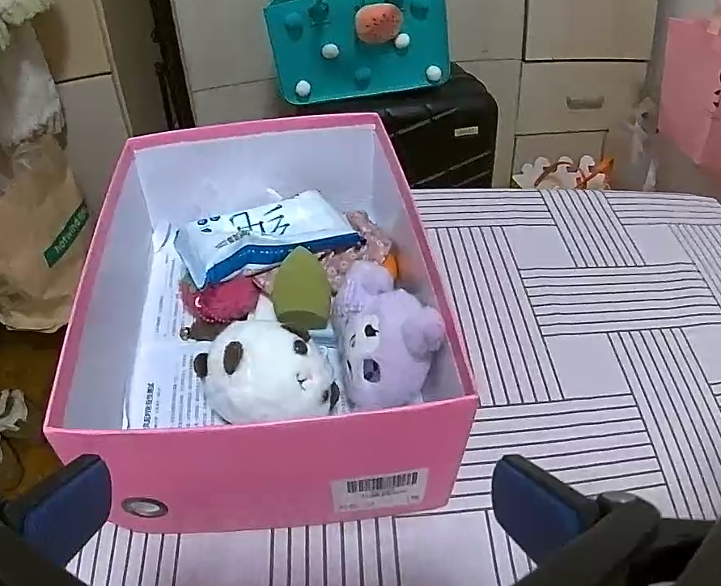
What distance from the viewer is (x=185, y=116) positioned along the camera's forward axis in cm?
121.1

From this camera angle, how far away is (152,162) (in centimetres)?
47.1

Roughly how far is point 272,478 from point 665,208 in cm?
50.0

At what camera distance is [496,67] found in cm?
123.0

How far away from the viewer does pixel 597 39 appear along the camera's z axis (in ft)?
3.975

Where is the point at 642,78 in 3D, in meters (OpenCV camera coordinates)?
(0.695, -0.521, 1.291)

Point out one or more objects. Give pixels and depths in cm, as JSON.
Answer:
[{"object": "pink box", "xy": [256, 473], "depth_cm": 28.2}, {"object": "striped counter", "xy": [612, 339], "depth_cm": 44.4}, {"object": "white panda plush", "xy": [268, 371], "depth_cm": 33.7}]

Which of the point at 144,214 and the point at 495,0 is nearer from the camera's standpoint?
the point at 144,214

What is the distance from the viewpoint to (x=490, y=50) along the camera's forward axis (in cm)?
120.1

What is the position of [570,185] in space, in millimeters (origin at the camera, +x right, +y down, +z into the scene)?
(511, -260, 1388)

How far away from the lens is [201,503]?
301 mm

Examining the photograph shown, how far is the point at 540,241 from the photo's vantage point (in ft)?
1.745

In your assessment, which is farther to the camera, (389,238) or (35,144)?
(35,144)

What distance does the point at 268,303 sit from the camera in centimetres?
43.9

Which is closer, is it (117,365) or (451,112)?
(117,365)

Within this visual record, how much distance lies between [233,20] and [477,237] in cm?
77.8

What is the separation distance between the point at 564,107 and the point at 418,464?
1.237 metres

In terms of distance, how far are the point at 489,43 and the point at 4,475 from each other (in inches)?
53.58
